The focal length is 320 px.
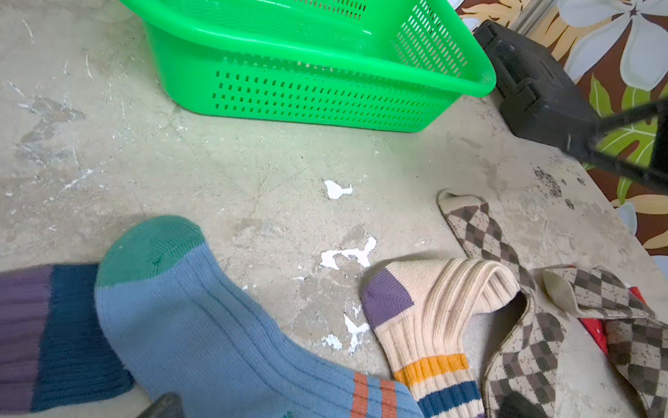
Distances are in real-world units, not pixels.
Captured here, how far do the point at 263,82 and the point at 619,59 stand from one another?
0.694m

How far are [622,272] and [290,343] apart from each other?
502mm

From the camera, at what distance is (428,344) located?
0.251 metres

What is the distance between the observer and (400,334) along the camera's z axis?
9.57 inches

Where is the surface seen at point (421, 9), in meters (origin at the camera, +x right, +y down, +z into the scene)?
(0.120, -0.253, 0.452)

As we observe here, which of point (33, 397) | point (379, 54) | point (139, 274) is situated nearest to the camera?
point (33, 397)

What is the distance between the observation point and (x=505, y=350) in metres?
0.269

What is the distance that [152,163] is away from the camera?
0.832 ft

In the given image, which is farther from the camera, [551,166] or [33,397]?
[551,166]

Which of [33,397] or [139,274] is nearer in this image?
[33,397]

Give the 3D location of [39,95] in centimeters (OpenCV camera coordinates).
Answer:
(-21.6, -7.7, 25.0)

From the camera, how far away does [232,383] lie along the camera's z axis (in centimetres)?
18.5

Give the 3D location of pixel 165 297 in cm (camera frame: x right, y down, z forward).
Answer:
(-10.3, 5.2, 20.0)

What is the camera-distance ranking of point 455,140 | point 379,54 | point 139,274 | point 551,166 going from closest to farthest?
point 139,274 < point 455,140 < point 379,54 < point 551,166

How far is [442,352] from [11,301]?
276 millimetres

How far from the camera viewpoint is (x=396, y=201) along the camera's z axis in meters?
0.337

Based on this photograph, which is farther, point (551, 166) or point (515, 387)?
point (551, 166)

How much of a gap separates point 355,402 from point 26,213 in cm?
23.2

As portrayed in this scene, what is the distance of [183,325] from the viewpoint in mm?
189

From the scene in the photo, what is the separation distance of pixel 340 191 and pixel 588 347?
0.313 metres

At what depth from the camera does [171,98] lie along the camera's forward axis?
0.296 metres

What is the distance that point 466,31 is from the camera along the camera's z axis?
40.4 centimetres

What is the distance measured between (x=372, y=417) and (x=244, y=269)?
12.8cm
